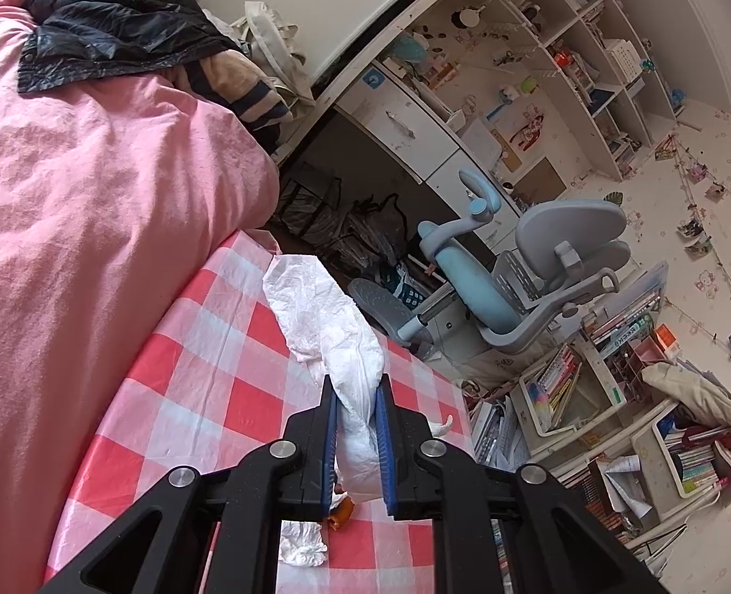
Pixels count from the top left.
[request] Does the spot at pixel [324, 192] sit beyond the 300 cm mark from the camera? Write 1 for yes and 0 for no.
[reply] 0
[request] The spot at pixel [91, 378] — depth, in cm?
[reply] Depth: 16.8 cm.
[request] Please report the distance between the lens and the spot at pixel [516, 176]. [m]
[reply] The spot at pixel [516, 176] sits about 1.588 m away.
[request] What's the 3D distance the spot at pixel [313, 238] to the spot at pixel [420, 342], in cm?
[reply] About 67.1 cm apart.
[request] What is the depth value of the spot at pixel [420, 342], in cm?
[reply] I'd estimate 113.6 cm.
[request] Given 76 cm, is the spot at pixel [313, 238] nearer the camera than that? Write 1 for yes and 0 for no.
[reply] 0
